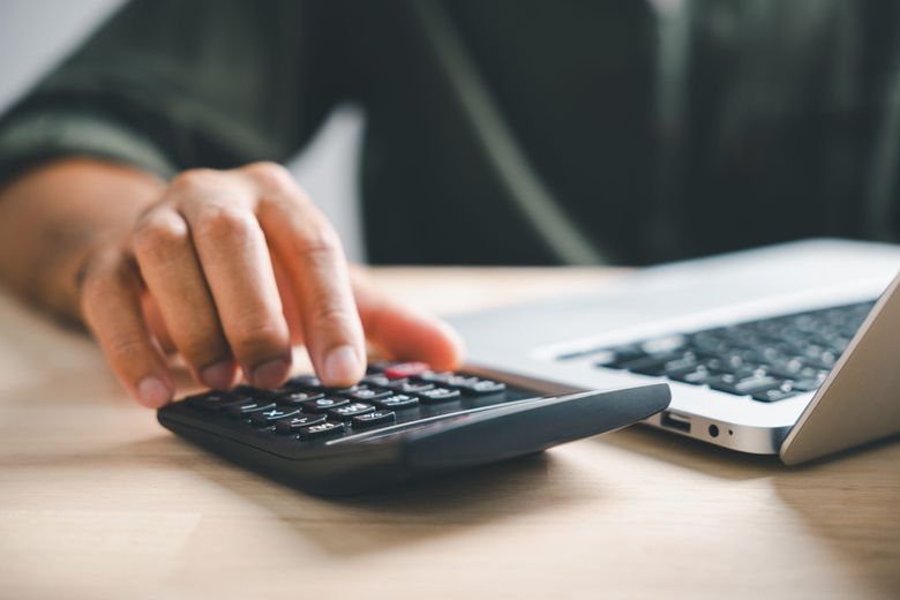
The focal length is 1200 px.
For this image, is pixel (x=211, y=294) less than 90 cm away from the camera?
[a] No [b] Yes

[b]

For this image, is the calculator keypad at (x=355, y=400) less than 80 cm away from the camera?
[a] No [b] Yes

[b]

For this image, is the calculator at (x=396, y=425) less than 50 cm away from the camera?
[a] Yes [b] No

[a]

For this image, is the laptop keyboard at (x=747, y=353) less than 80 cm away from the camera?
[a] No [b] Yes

[b]

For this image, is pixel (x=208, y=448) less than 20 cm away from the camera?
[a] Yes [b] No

[b]

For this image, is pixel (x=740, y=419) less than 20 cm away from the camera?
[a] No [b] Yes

[a]

